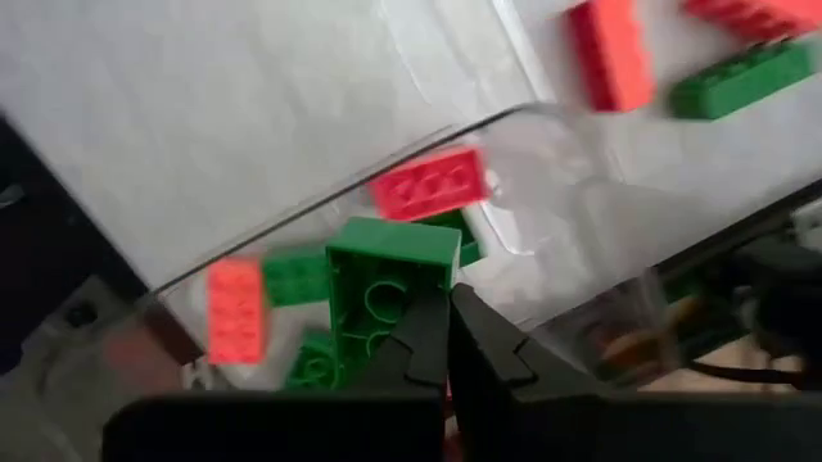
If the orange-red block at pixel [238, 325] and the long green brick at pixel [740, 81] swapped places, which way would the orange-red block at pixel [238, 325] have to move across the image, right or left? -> Right
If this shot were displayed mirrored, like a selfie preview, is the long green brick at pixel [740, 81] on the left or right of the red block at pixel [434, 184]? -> Left
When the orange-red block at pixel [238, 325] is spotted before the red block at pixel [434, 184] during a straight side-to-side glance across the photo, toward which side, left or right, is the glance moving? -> Right
